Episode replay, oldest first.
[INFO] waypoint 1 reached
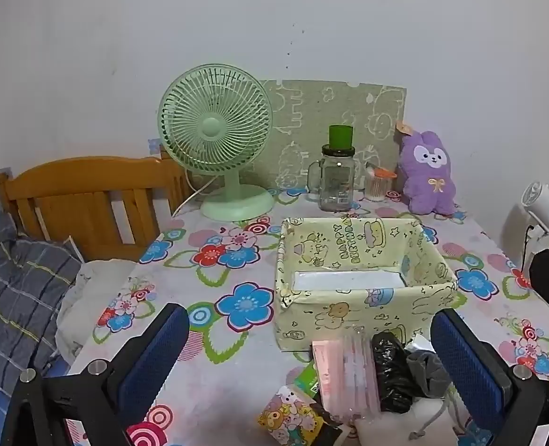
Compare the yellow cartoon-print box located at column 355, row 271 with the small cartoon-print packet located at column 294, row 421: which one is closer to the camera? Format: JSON {"result": "small cartoon-print packet"}
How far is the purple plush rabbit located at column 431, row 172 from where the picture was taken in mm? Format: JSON {"result_mm": 588}
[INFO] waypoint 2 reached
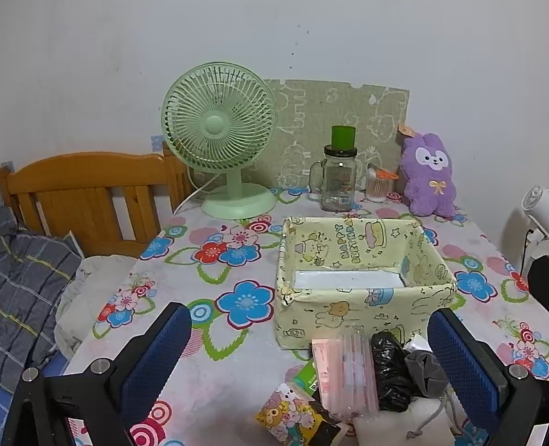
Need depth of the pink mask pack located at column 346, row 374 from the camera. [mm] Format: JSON {"result_mm": 237}
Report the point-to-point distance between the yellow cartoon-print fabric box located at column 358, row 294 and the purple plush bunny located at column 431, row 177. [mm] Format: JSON {"result_mm": 465}
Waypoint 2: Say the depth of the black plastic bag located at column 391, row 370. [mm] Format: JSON {"result_mm": 246}
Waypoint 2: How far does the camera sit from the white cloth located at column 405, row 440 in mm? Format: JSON {"result_mm": 179}
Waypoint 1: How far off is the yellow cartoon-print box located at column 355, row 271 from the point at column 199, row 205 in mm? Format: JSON {"result_mm": 421}
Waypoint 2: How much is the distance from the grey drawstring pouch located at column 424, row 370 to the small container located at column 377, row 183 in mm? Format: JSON {"result_mm": 499}
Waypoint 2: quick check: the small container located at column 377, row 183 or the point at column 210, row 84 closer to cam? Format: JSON {"result": "point at column 210, row 84"}
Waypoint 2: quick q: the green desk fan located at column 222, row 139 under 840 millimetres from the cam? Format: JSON {"result": true}
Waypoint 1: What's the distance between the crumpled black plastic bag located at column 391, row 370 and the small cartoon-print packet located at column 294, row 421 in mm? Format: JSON {"result_mm": 109}
